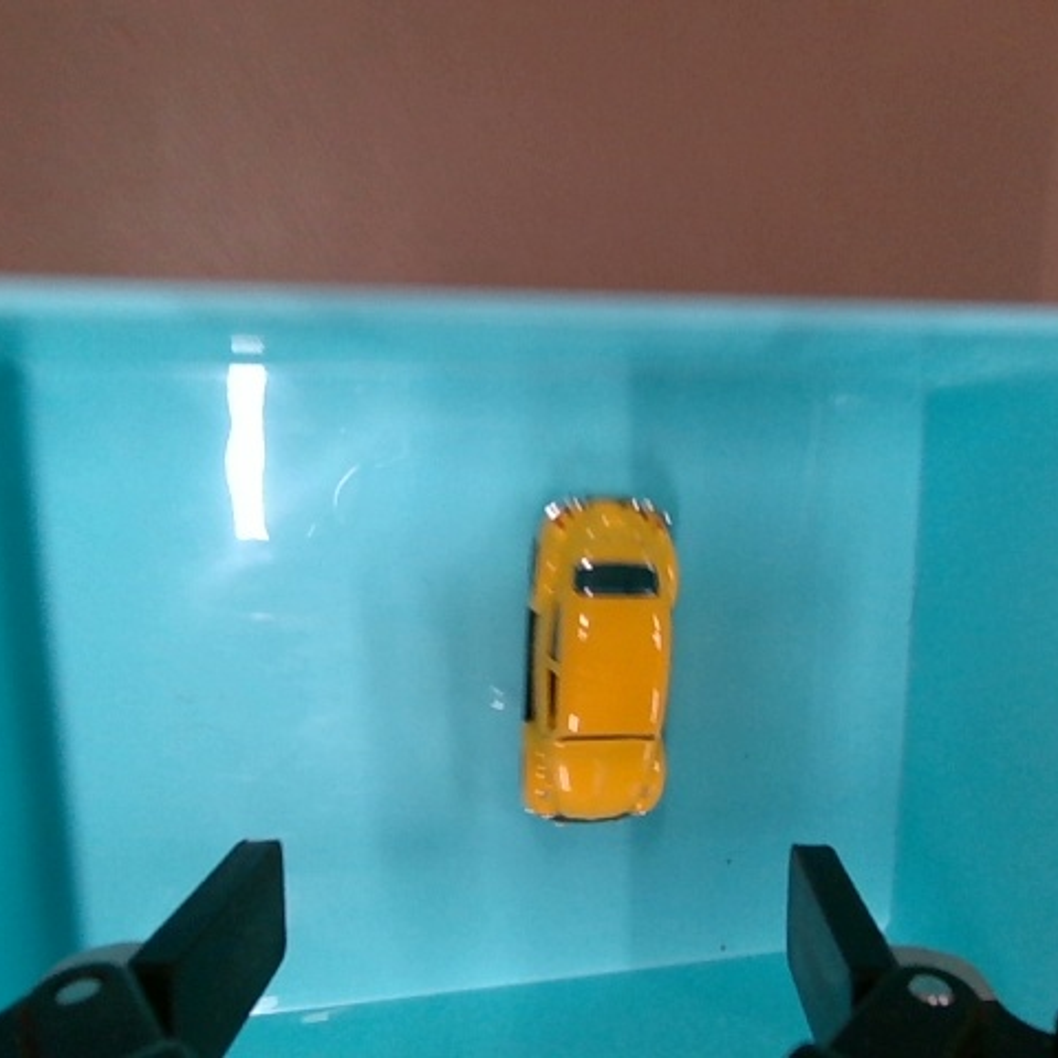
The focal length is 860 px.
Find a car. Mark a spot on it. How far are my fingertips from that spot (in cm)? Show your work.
Where the fingertips would meet: pixel (539, 861), depth ≈ 16.4 cm
Car: pixel (602, 596), depth ≈ 24.1 cm
Ahead = object depth - fingertip depth = 24.1 - 16.4 = 7.7 cm
Right of the fingertips ≈ 1.3 cm
Down from the fingertips ≈ -4.6 cm
Distance = √(ahead² + right² + down²) = √(7.7² + 1.3² + (-4.6)²) = 9.1 cm
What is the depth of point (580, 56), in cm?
24.6
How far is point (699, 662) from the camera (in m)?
0.28
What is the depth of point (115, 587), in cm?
24.6
